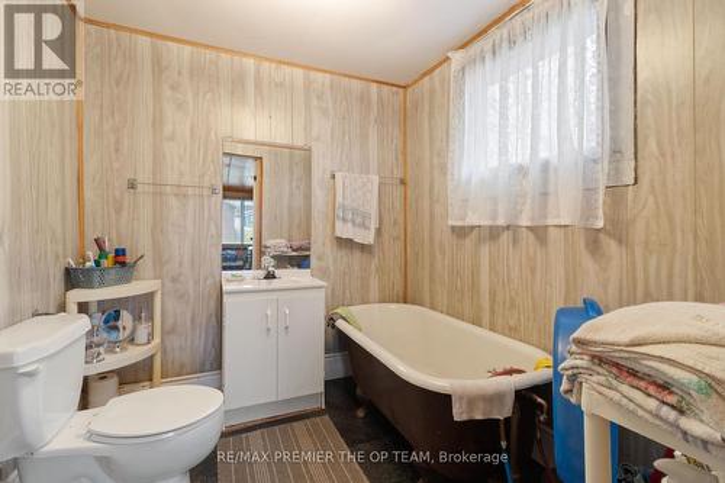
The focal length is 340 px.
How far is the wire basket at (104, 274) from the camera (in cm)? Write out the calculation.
Endpoints: (65, 278), (135, 274)
True size ~ 37.4 cm
Apparent size = sqrt((135 - 65)**2 + (278 - 274)**2) = 70 px
Distance from the camera = focal length * true size / apparent size = 340 * 37.4 / 70 = 181.7 cm
